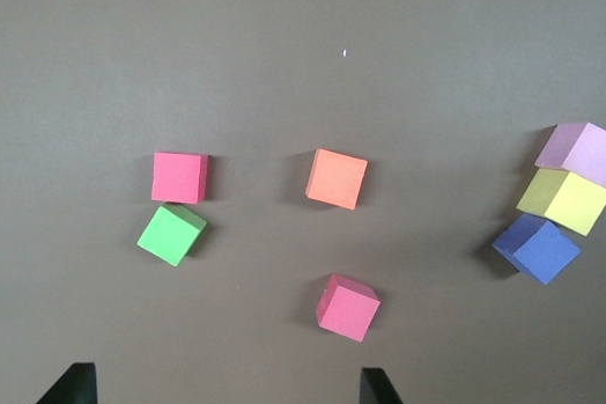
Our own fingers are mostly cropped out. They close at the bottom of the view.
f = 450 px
gripper advance to level with the green cube: 413 millimetres
the green cube side-to-side offset from the fingertips: left: 101 millimetres
wrist frame vert delta from the gripper's centerline to the green cube: up: 8 millimetres
